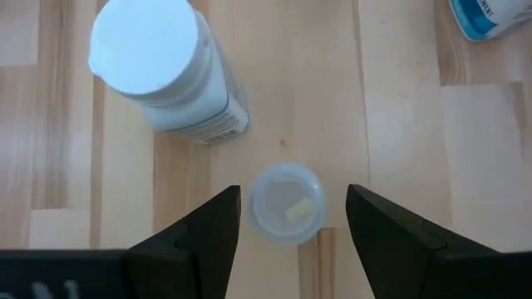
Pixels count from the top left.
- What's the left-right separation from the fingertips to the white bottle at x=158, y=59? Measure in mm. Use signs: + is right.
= -48
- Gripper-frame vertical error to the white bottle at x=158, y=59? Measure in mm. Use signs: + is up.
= 53
